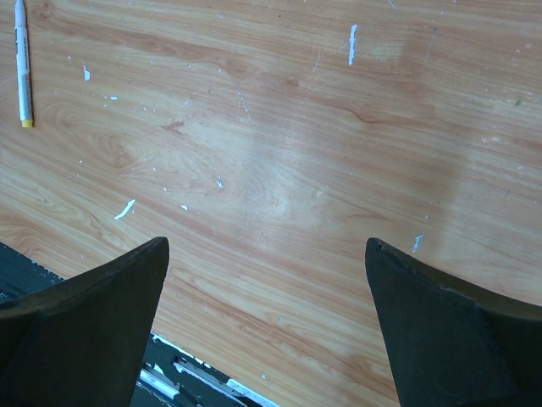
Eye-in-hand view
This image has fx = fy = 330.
<question>Estimate the distance between the fingertips and the white pen. No need to be exact. Reply in plain English.</question>
<answer>14in in a straight line.</answer>
